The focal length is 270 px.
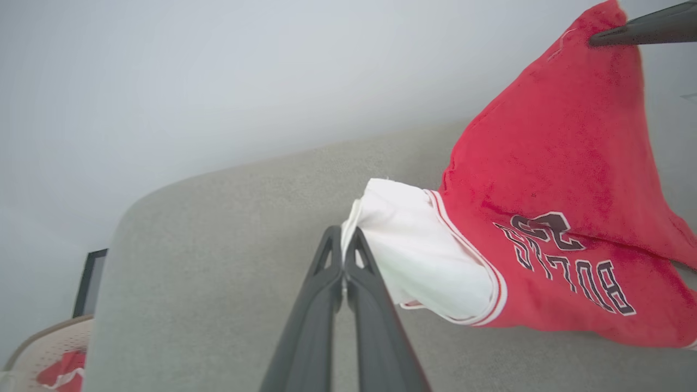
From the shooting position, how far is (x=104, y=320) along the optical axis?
301 mm

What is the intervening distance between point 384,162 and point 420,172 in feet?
0.170

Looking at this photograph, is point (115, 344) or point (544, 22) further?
point (544, 22)

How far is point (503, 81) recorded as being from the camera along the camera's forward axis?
1.890 ft

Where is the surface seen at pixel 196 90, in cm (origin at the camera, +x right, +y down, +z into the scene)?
(-24.8, -16.4, 44.0)

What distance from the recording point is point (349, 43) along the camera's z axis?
0.437 metres

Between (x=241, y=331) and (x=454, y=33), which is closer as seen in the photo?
(x=241, y=331)

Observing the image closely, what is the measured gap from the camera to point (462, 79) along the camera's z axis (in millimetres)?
548

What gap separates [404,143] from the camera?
404 millimetres

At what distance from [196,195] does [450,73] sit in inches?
20.03

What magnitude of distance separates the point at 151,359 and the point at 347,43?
496mm

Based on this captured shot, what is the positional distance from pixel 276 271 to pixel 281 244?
33 millimetres

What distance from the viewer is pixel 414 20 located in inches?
16.99

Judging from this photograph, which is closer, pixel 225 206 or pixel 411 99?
pixel 225 206

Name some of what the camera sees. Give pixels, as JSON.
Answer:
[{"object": "small red-and-white cloth", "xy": [57, 373]}, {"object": "sleeve", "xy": [419, 256]}, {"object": "beige basket", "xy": [43, 353]}]

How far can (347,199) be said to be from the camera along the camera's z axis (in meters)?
0.347

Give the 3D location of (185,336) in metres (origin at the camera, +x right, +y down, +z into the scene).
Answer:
(-0.171, 0.158, 0.279)

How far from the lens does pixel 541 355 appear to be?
24.9 centimetres
